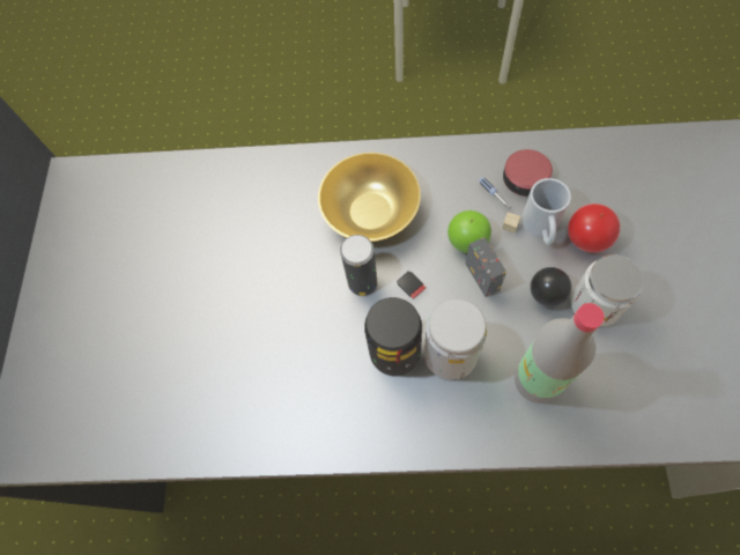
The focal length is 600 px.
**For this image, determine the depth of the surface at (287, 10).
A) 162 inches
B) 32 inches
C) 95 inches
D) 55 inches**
C)

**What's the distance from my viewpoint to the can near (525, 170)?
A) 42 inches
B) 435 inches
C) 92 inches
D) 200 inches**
A)

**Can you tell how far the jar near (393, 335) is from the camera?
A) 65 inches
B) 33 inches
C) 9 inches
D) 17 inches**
B)

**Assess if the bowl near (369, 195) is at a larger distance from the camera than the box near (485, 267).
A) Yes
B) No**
A)

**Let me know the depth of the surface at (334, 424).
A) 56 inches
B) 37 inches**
B)

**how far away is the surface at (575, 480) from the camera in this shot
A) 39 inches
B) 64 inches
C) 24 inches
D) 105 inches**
B)

